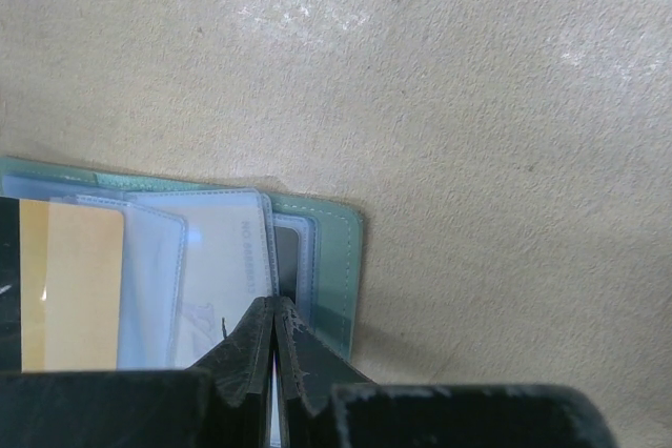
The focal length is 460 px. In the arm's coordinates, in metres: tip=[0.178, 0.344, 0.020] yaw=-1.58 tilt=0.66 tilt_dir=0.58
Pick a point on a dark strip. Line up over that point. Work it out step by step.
Dark strip: pixel (287, 255)
Spot straight below the gripper: (290, 297)
Gap right in the picture ≈ 0.001 m
Gap up in the picture ≈ 0.017 m
Picture right, in the arm's axes = (cos(yaw), sin(yaw)) = (cos(-1.58), sin(-1.58)) = (-0.009, -1.000)
Picture up, in the arm's axes = (-sin(yaw), cos(yaw)) = (1.000, -0.009)
Move = gap right × picture right + gap up × picture up = 0.001 × (-0.009, -1.000) + 0.017 × (1.000, -0.009) = (0.017, -0.001) m
New position = tip + move = (0.178, 0.344) + (0.017, -0.001) = (0.195, 0.343) m
Distance to move = √(0.017² + (-0.001)²) = 0.017 m
Lined up to begin with (within 0.02 m)? 0.017 < 0.02, so yes
